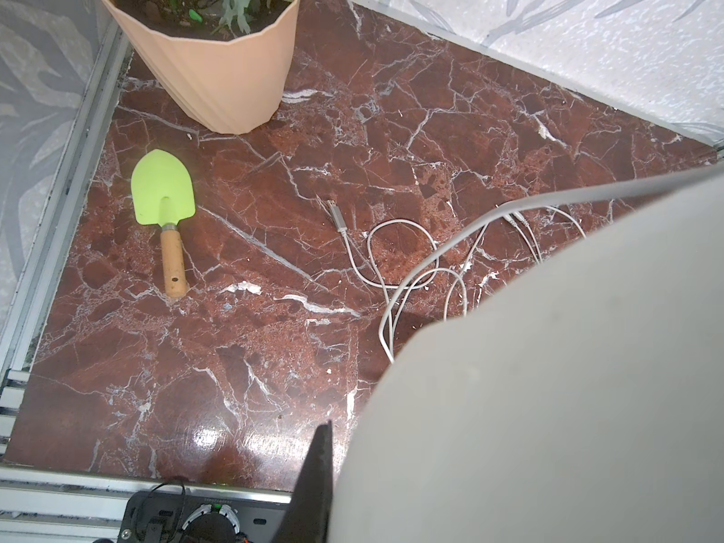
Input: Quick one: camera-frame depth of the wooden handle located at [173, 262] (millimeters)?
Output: 366 millimeters
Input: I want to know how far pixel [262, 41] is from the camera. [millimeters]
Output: 277 millimeters
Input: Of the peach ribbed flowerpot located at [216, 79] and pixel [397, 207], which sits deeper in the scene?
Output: Pixel [397, 207]
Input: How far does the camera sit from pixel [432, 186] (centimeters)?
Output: 50.6 centimeters
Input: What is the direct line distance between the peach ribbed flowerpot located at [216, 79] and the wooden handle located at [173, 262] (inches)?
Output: 7.9 inches
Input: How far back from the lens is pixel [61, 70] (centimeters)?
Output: 38.8 centimeters
